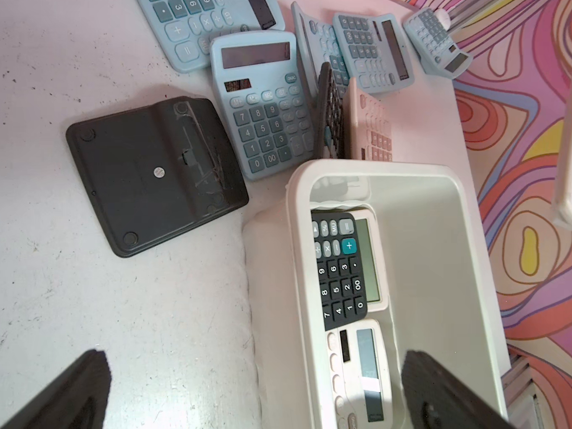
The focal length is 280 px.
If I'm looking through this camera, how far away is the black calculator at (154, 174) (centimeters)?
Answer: 25.2 cm
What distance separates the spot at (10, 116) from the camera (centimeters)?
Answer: 21.6 cm
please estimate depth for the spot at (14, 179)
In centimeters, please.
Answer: 21.3 cm
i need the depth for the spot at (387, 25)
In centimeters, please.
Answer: 47.6 cm
